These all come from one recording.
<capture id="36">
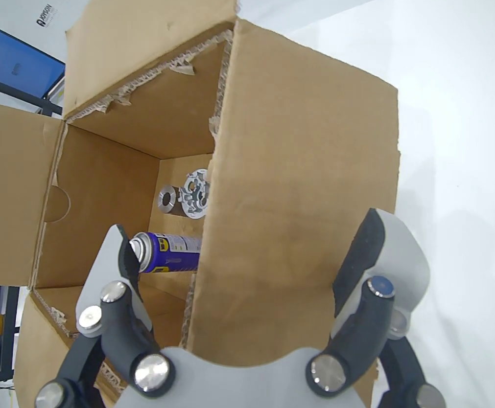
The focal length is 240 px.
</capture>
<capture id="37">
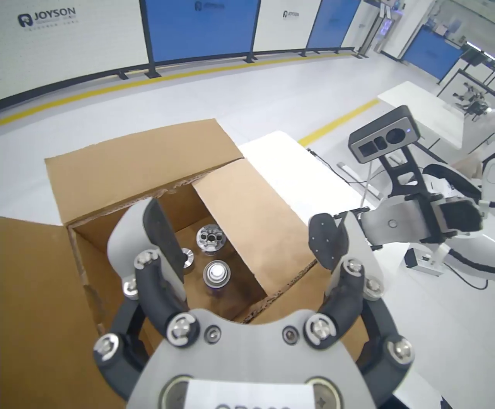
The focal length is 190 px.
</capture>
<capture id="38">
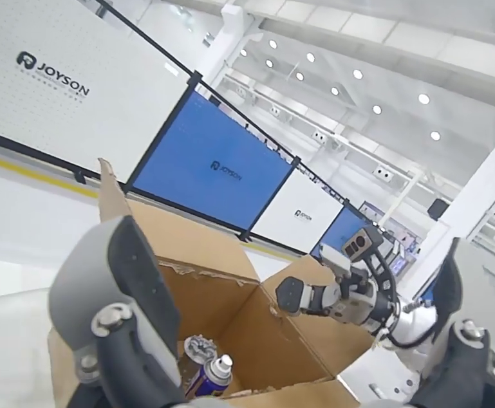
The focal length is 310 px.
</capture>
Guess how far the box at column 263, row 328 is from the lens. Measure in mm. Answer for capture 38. approximately 556 mm
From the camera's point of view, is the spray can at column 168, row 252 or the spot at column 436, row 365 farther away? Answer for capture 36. the spray can at column 168, row 252
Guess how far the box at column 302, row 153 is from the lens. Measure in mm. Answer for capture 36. approximately 132 mm
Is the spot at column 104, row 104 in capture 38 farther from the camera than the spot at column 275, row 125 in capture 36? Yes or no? yes
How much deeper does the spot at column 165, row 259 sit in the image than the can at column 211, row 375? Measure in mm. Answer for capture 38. approximately 84 mm
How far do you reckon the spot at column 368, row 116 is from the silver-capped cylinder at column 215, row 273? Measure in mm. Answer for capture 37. approximately 3006 mm
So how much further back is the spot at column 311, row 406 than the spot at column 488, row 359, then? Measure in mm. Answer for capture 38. approximately 274 mm
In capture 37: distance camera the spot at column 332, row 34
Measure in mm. approximately 3335 mm
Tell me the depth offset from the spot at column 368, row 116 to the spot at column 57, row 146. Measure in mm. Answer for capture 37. approximately -1201 mm
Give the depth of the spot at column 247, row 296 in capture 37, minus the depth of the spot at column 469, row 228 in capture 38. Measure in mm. -4848 mm
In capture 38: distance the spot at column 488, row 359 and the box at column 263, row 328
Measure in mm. approximately 526 mm
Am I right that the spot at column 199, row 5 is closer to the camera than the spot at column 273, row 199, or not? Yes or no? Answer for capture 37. no
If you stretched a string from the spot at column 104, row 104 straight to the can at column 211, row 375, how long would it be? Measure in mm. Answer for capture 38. approximately 2297 mm
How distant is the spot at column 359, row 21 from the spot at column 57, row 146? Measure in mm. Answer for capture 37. approximately 5484 mm
